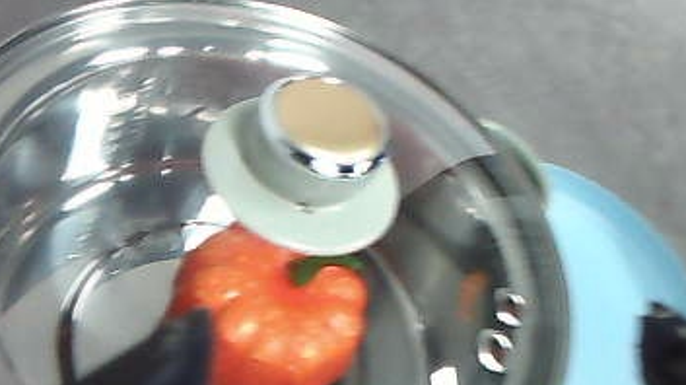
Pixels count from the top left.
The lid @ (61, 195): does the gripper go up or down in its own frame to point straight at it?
It's down in the gripper's frame.
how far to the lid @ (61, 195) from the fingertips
Around 27.6 cm, I'd say.
